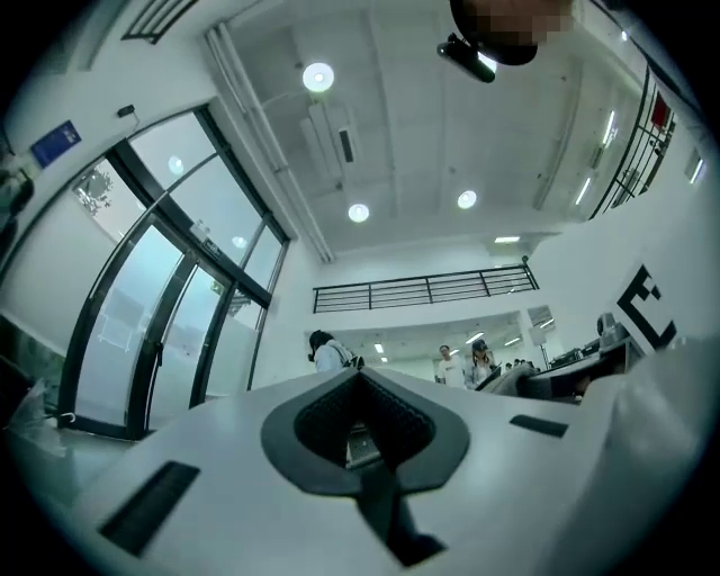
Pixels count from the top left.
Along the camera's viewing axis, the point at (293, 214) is 4219mm out.
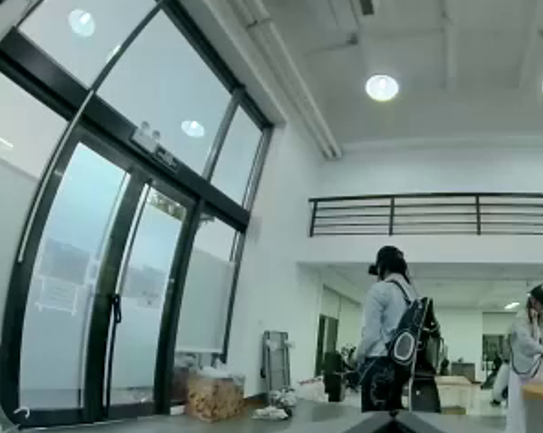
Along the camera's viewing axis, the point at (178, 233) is 3617mm out.
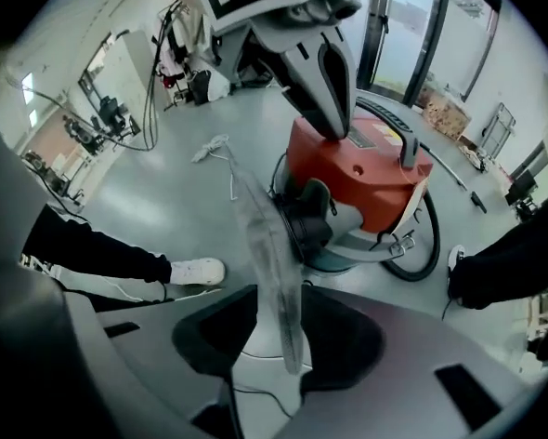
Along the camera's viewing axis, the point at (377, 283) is 453mm out.
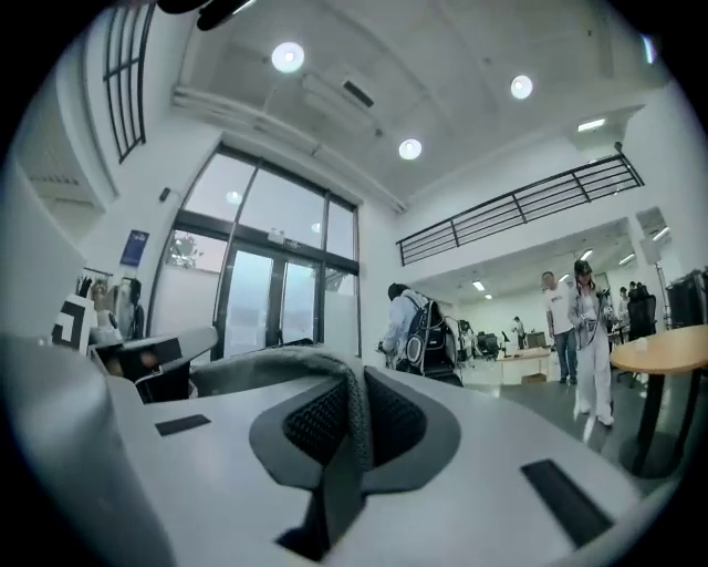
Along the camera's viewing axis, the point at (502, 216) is 2933mm out.
